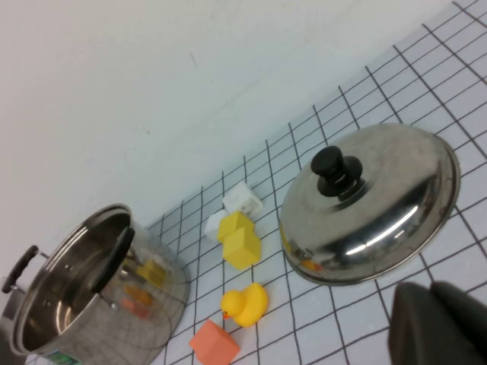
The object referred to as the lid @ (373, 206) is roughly eight inches long.
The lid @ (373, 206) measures six inches across.
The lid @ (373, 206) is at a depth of eighteen inches.
